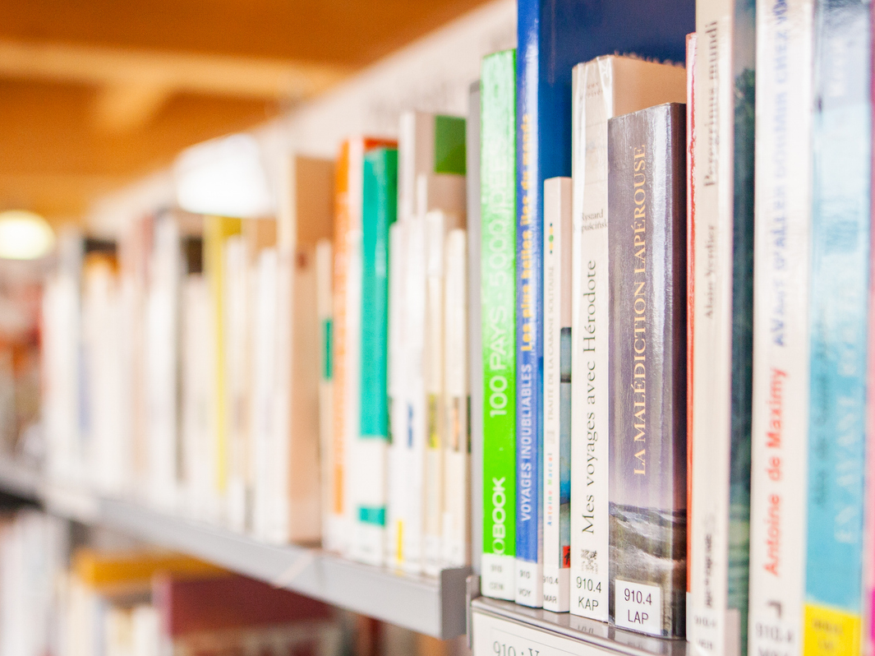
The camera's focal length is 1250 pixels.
Operator: i need the depth for the book seen at <784, 293>
Answer in m.
Robot: 0.417
Operator: How far away from the viewer does the green book spine seen at <496, 323> sit in m?
Robot: 0.550
Operator: Guess how far the black book spine seen at <644, 365> is from the lens. Answer in m.
Robot: 0.473
Operator: Find the distance between the blue book spine seen at <839, 335> and the camera. Answer in m.
Robot: 0.396
Operator: Estimate the depth separation of point <585, 210> relative to point <770, 422>. Answer in m.
Robot: 0.077
